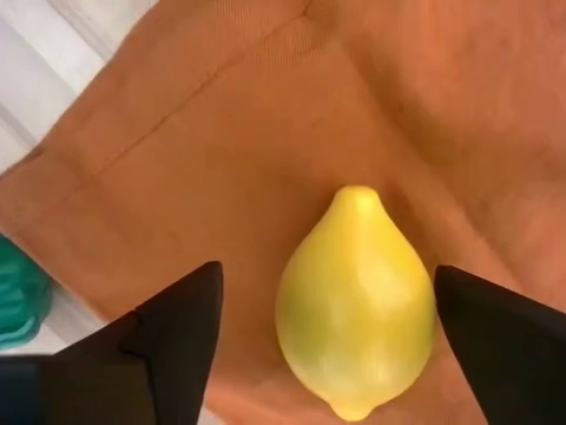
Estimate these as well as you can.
is the yellow lemon thinner than 3.7 centimetres across No
Quick one: depth of the yellow lemon? No need to be exact. 10 centimetres
